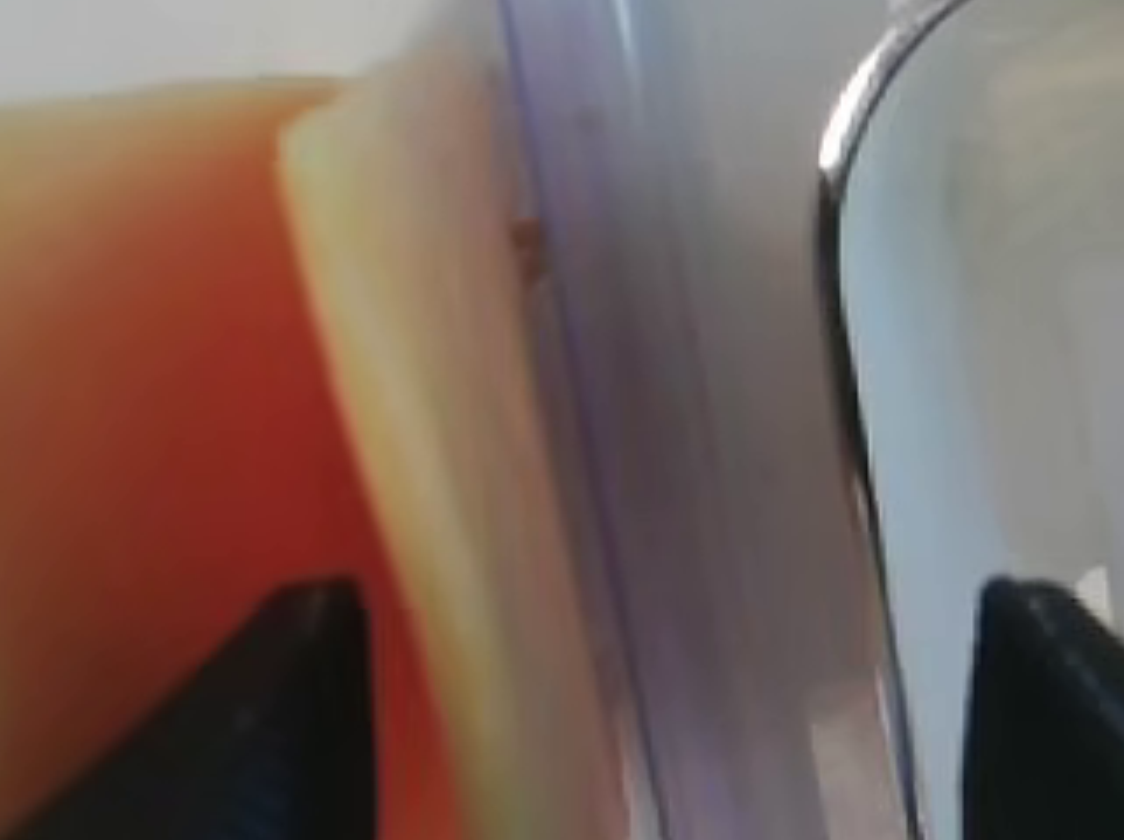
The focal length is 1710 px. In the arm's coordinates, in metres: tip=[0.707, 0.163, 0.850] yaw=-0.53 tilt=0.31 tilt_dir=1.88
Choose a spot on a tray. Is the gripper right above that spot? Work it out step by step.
Tray: pixel (884, 400)
Going straight down, the gripper lands at: (669, 648)
Offset right in the picture ≈ 0.010 m
Offset up in the picture ≈ 0.002 m
Picture right, in the arm's axes = (cos(yaw), sin(yaw)) = (cos(-0.53), sin(-0.53)) = (0.863, -0.506)
Picture up, in the arm's axes = (-sin(yaw), cos(yaw)) = (0.506, 0.863)
Move = offset right × picture right + offset up × picture up = 0.010 × (0.863, -0.506) + 0.002 × (0.506, 0.863) = (0.010, -0.003) m
New position = tip + move = (0.707, 0.163) + (0.010, -0.003) = (0.717, 0.160) m
Distance to move = √(0.010² + (-0.003)²) = 0.010 m
Lined up (within 0.02 m)? 0.010 < 0.02, so yes
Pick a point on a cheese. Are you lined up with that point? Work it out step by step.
Cheese: pixel (61, 645)
Going straight down, the gripper lands at: (669, 648)
Offset right in the picture ≈ -0.034 m
Offset up in the picture ≈ 0.005 m
Picture right, in the arm's axes = (cos(yaw), sin(yaw)) = (cos(-0.53), sin(-0.53)) = (0.863, -0.506)
Picture up, in the arm's axes = (-sin(yaw), cos(yaw)) = (0.506, 0.863)
Move = offset right × picture right + offset up × picture up = -0.034 × (0.863, -0.506) + 0.005 × (0.506, 0.863) = (-0.027, 0.022) m
New position = tip + move = (0.707, 0.163) + (-0.027, 0.022) = (0.680, 0.185) m
Distance to move = √((-0.027)² + 0.022²) = 0.035 m
Lined up (within 0.02 m)? 0.035 ≥ 0.02, so no
